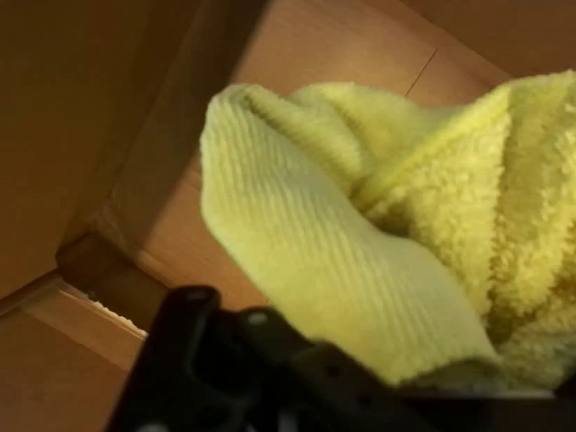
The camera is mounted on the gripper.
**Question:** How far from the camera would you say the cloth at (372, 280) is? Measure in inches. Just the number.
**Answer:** 4.0

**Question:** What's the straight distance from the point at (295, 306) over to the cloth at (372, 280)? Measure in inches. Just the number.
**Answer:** 0.7

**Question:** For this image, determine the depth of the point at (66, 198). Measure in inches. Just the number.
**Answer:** 14.5

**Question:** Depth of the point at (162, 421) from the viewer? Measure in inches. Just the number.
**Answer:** 3.5

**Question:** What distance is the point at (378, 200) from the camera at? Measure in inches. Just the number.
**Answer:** 4.6

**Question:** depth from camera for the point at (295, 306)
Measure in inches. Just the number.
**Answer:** 4.3

